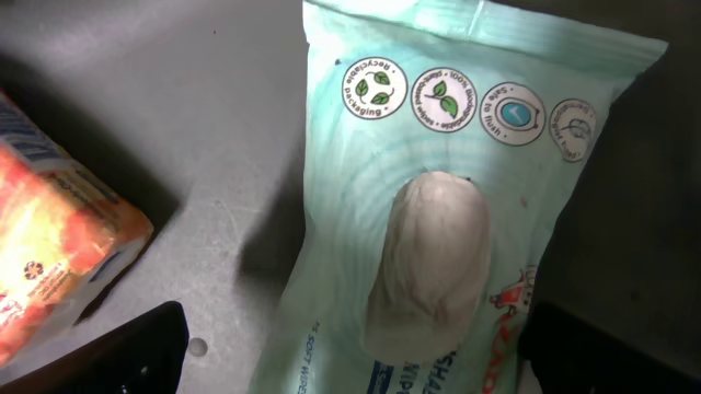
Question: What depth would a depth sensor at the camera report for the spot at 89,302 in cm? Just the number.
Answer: 11.0

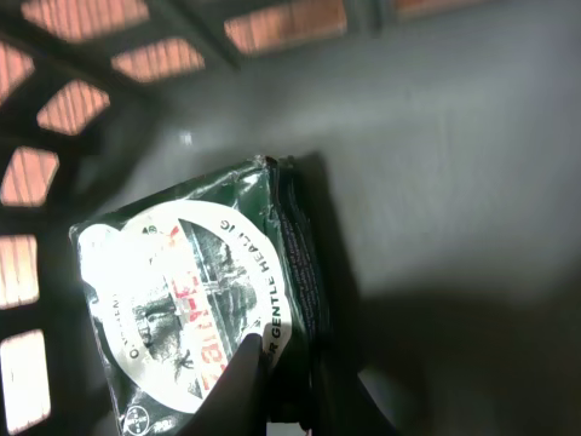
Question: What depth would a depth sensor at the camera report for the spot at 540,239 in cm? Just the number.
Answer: 9.6

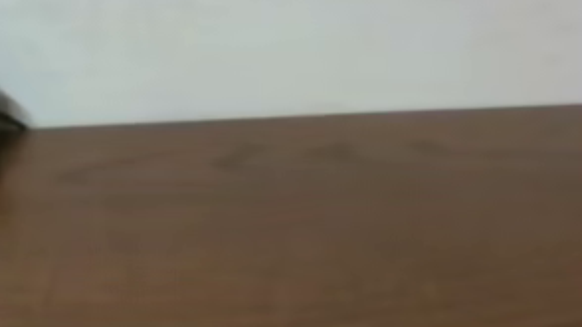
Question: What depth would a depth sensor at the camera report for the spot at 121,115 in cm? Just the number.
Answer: 60.2

